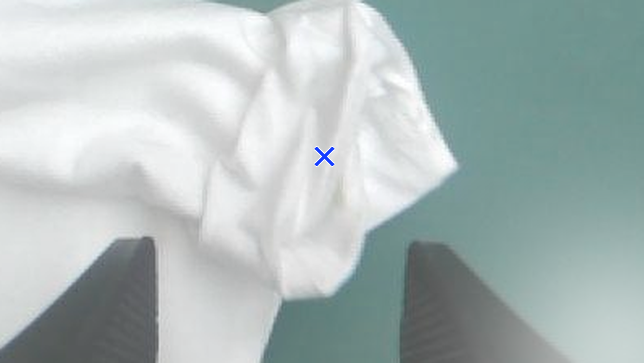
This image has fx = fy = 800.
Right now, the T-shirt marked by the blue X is 6 cm from the gripper tips.
